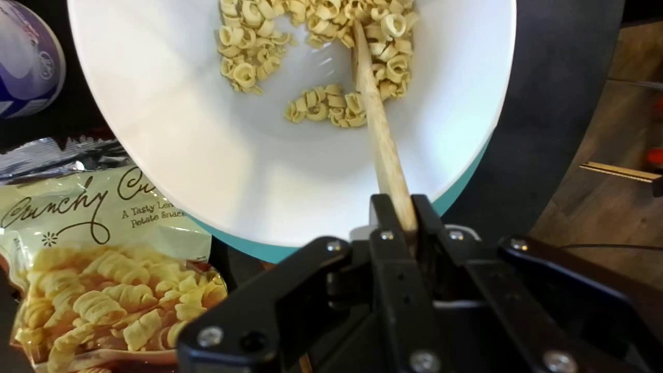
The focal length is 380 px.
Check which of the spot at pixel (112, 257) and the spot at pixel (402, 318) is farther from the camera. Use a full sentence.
Of the spot at pixel (112, 257) and the spot at pixel (402, 318), the camera is farther from the spot at pixel (112, 257).
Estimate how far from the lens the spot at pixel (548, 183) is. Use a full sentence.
From the lens, the spot at pixel (548, 183) is about 0.475 m away.
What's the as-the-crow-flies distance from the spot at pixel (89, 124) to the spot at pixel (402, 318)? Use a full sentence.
Taking depth into account, the spot at pixel (89, 124) and the spot at pixel (402, 318) are 0.410 m apart.
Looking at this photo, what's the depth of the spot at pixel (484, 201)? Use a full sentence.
From the look of it, the spot at pixel (484, 201) is 0.470 m from the camera.
